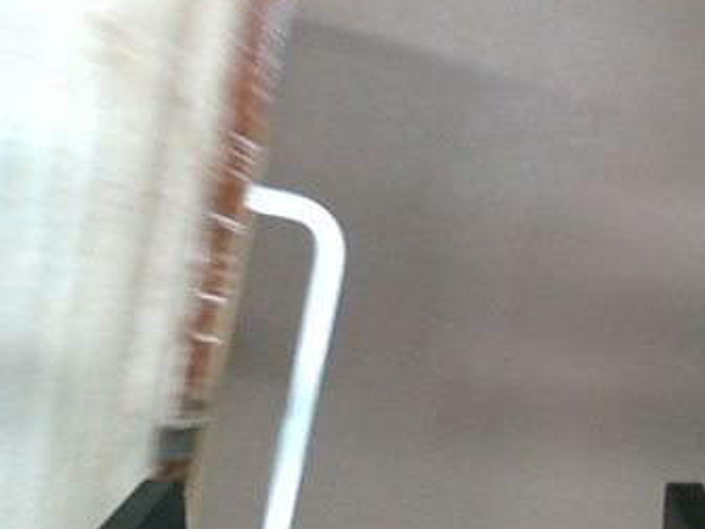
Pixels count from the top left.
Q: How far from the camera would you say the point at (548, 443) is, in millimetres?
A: 419 mm
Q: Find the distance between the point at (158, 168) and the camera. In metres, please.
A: 0.286 m
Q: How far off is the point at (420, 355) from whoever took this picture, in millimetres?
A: 406 mm
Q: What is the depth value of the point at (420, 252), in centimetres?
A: 39.8 cm
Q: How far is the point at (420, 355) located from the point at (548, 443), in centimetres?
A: 8.5 cm
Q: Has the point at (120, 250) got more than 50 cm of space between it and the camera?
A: nope
